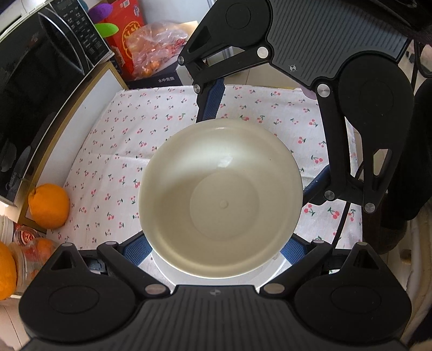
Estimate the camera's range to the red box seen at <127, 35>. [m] approximately 0.544 metres
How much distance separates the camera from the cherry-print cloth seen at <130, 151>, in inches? approximately 14.5 inches
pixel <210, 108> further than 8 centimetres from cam yes
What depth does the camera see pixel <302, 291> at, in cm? approximately 5.4 centimetres
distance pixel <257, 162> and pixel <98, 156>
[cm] approximately 39.9 centimetres
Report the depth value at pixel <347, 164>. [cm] approximately 8.3 centimetres
